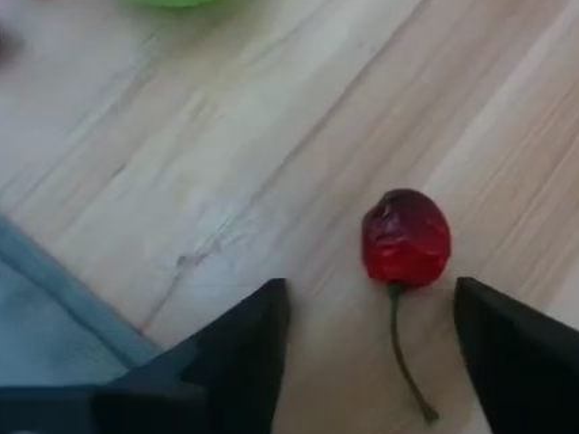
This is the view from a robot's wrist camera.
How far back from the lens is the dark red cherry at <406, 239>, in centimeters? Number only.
9.9
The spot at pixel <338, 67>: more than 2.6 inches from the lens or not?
yes
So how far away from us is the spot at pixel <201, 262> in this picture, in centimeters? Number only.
11.6
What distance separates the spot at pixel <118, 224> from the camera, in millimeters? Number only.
119
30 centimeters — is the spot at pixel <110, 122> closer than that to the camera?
yes
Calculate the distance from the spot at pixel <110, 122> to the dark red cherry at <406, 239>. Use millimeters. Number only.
86
